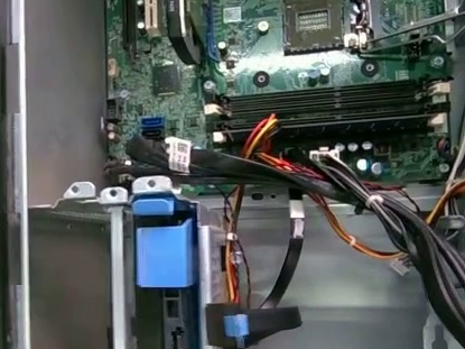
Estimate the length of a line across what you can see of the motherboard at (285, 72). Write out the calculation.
Physical size: about 24.1 cm
Edge pixels: (108, 72), (448, 72)
Apparent size = 448 - 108 = 340 px
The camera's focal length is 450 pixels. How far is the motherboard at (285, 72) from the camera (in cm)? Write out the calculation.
Distance from the camera = focal length * physical size / apparent size = 450 * 24.1 / 340 = 31.9 cm
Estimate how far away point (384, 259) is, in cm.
31.9
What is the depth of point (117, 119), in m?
0.337
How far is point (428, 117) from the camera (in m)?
0.276
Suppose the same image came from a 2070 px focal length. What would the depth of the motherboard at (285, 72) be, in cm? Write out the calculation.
Distance from the camera = focal length * physical size / apparent size = 2070 * 24.1 / 340 = 146.7 cm
